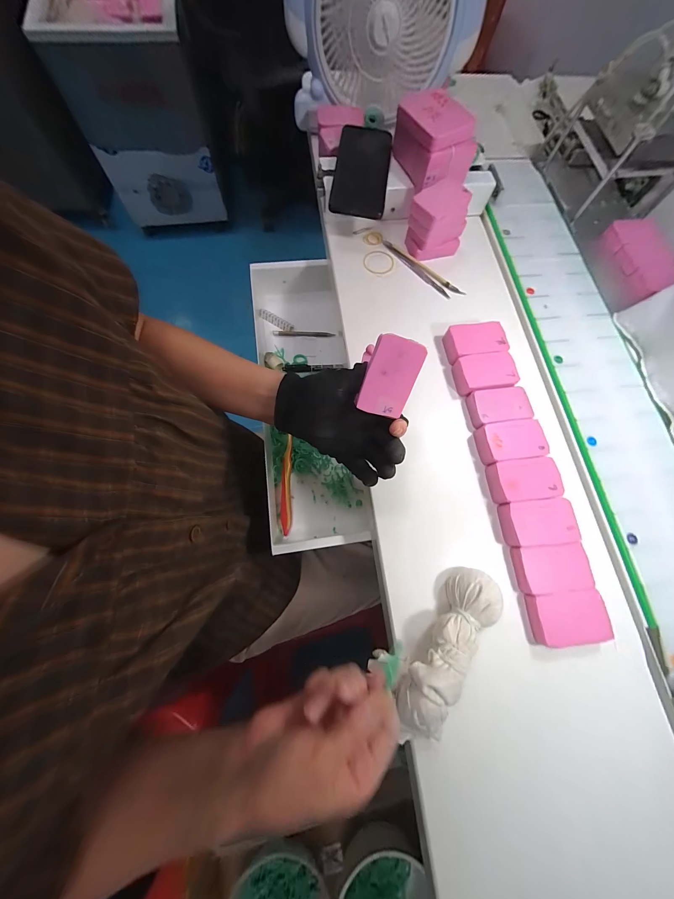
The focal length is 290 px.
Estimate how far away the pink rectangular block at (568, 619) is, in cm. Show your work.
Endpoints: (528, 624), (608, 615)
True size ≈ 8.0 cm
Apparent size = √((608 − 528)² + (624 − 615)²) = 81 px
Depth = focal length × true size ÷ apparent size = 290 × 8.0 ÷ 81 = 28.6 cm
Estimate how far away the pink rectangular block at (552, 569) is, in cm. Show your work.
Endpoints: (514, 573), (589, 566)
True size ≈ 8.0 cm
Apparent size = √((589 − 514)² + (573 − 566)²) = 75 px
Depth = focal length × true size ÷ apparent size = 290 × 8.0 ÷ 75 = 30.9 cm
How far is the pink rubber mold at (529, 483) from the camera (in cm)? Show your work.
Endpoints: (488, 485), (560, 476)
True size ≈ 8.3 cm
Apparent size = √((560 − 488)² + (485 − 476)²) = 73 px
Depth = focal length × true size ÷ apparent size = 290 × 8.3 ÷ 73 = 33.0 cm
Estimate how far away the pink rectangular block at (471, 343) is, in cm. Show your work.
Endpoints: (443, 348), (505, 332)
True size ≈ 8.2 cm
Apparent size = √((505 − 443)² + (348 − 332)²) = 64 px
Depth = focal length × true size ÷ apparent size = 290 × 8.2 ÷ 64 = 37.2 cm
